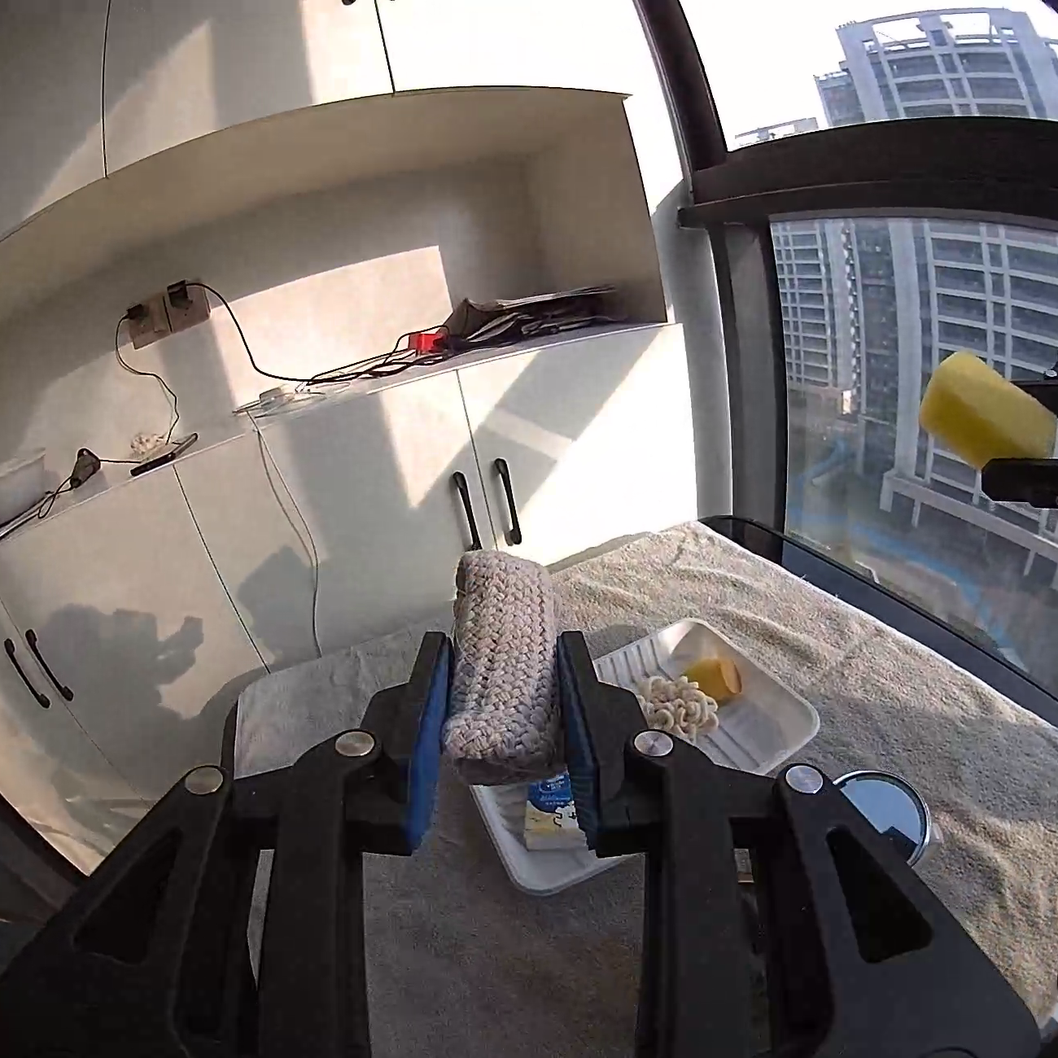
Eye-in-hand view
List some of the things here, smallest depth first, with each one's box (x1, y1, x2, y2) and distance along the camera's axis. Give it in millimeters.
white braided rope: [442, 550, 561, 785], 95 mm
white plastic tray: [470, 619, 820, 896], 370 mm
wall socket: [127, 281, 209, 349], 762 mm

